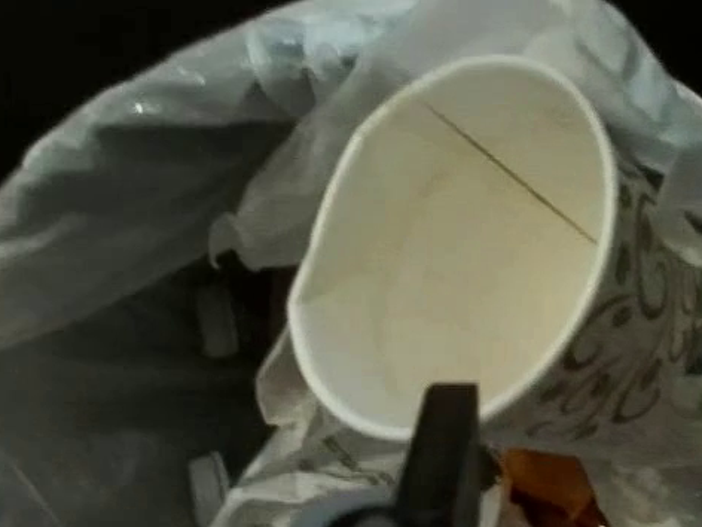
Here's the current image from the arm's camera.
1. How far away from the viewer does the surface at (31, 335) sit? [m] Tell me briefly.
Its depth is about 0.348 m.
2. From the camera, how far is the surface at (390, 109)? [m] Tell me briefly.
Estimated at 0.262 m.
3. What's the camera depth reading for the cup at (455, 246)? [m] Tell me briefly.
I'd say 0.271 m.
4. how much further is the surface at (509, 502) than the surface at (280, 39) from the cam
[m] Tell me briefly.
0.090 m more distance.
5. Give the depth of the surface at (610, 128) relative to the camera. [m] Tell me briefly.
The depth is 0.245 m.
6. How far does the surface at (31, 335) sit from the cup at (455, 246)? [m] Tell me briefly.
That's roughly 0.144 m.
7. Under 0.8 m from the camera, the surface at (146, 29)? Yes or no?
Yes.
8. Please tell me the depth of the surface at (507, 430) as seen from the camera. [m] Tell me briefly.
It's roughly 0.223 m from the lens.
